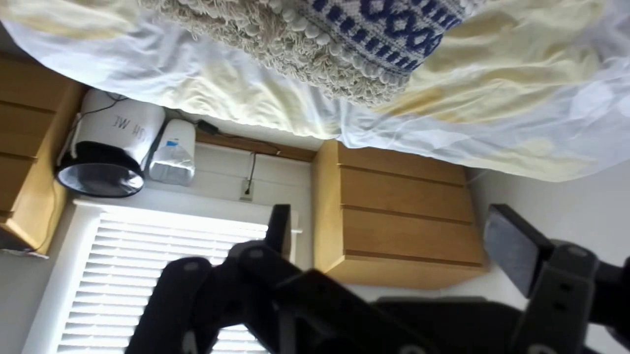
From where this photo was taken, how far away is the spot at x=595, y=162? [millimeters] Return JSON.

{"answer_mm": 1093}

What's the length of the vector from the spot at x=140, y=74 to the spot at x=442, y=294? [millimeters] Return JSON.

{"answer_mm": 2186}

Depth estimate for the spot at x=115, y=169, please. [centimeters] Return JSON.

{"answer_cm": 176.1}

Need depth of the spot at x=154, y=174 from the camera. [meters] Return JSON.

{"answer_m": 2.148}

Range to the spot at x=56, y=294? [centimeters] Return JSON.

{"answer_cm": 166.2}

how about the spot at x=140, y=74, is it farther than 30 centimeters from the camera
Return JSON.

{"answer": true}

